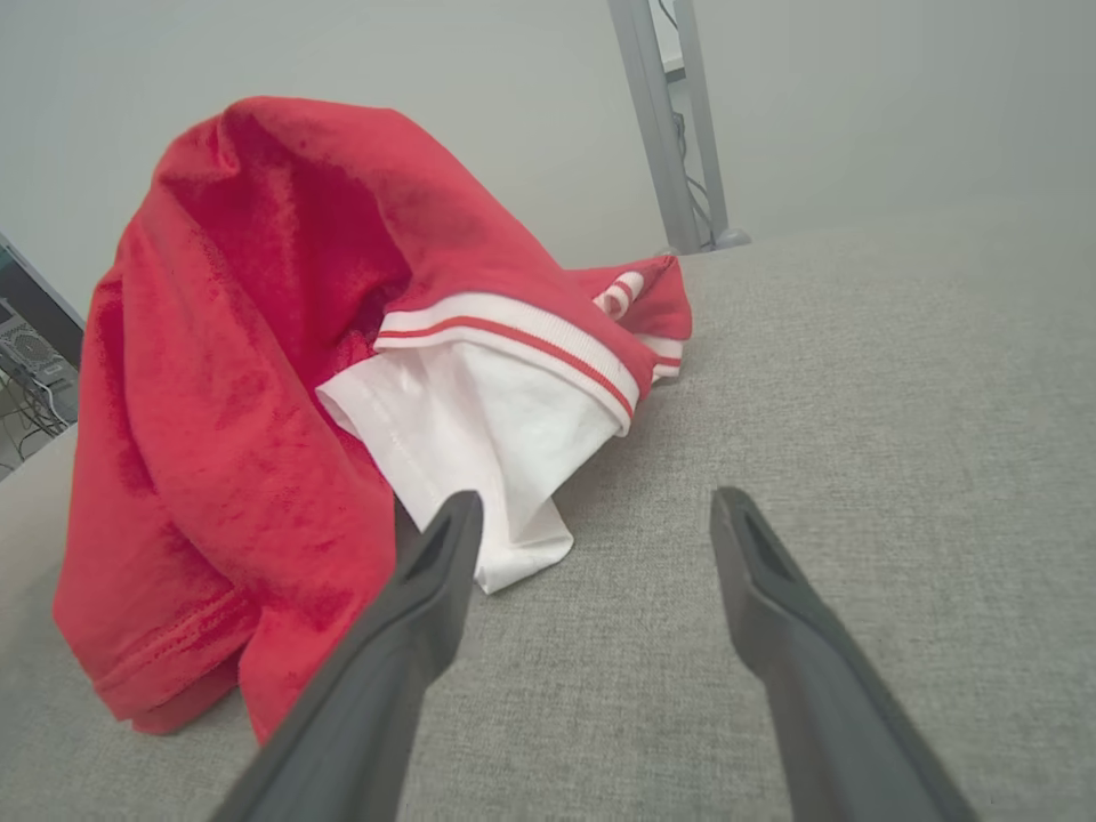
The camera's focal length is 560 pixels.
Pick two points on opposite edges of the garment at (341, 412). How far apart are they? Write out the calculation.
Physical span ≈ 21.2 cm
Opposite edges: (177, 726), (467, 173)
Span in the image = sqrt((467 - 177)^2 + (726 - 173)^2) = 624 px
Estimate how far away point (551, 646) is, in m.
0.164
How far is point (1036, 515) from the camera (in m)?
0.147
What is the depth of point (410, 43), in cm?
57.0
